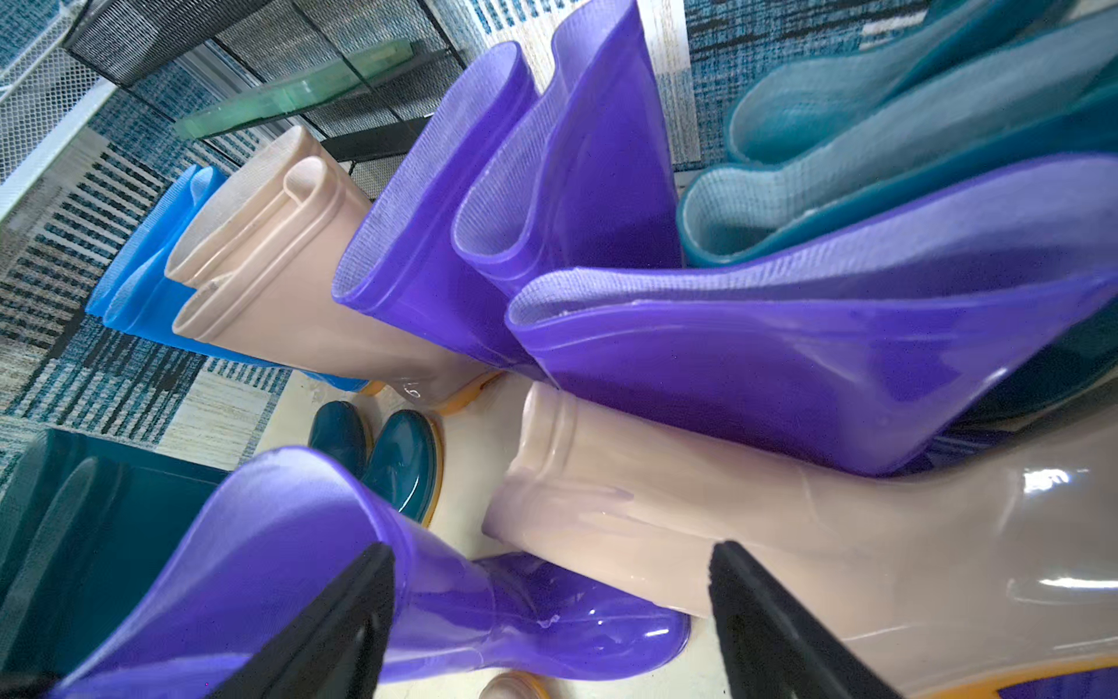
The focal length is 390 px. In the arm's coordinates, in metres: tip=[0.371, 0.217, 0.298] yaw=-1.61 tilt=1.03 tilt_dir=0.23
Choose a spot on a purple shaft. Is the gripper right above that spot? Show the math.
Purple shaft: at (572, 195)
Going straight down, the gripper lands at: (647, 577)
Gap right in the picture ≈ -0.002 m
Gap up in the picture ≈ 0.149 m
Picture right, in the arm's axes = (cos(yaw), sin(yaw)) = (cos(-1.61), sin(-1.61)) = (-0.039, -0.999)
Picture up, in the arm's axes = (-sin(yaw), cos(yaw)) = (0.999, -0.039)
Move = gap right * picture right + gap up * picture up = -0.002 * (-0.039, -0.999) + 0.149 * (0.999, -0.039) = (0.149, -0.004) m
Target = tip + move = (0.371, 0.217) + (0.149, -0.004) = (0.520, 0.213) m
Length of the move = sqrt(0.149^2 + (-0.004)^2) = 0.149 m
Lined up (within 0.02 m)? 0.149 >= 0.02, so no
